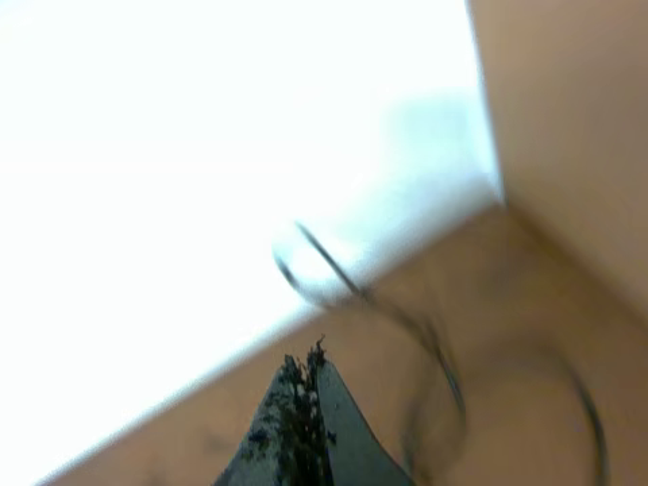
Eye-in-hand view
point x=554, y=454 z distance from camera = 12.8in
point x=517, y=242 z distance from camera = 16.7in
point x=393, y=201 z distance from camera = 17.2in
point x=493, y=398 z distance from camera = 14.1in
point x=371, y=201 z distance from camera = 16.7in
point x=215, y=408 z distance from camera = 17.7in
